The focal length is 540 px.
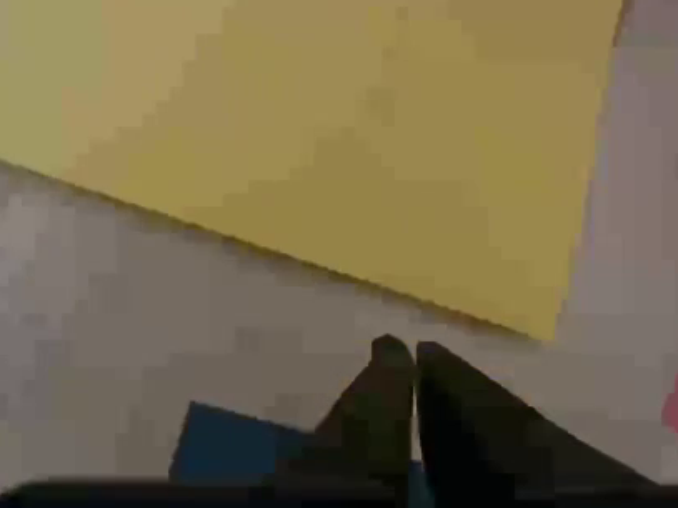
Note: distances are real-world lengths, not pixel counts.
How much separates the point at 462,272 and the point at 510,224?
0.81 inches

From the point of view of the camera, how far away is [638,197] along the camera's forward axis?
0.522 feet

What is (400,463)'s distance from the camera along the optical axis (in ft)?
0.201

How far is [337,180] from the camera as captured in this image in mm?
150

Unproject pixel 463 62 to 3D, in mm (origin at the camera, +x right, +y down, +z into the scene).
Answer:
(37, -57, 160)

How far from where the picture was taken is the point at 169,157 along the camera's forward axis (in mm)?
147

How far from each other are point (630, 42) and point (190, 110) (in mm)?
137

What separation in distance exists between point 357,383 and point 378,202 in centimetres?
7.5

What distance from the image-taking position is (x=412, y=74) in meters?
0.158

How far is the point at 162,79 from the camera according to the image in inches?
5.94

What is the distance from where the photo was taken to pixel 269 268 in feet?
0.488

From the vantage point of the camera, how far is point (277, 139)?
0.493ft

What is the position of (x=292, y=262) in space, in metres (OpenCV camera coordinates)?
(-0.013, 0.002, 0.150)

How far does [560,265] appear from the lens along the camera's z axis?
15.2 cm

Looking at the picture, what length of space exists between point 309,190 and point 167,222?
0.039 metres

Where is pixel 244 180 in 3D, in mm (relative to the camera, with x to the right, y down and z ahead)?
(-26, -20, 147)

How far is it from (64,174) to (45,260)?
2.3 centimetres

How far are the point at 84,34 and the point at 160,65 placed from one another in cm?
2.2
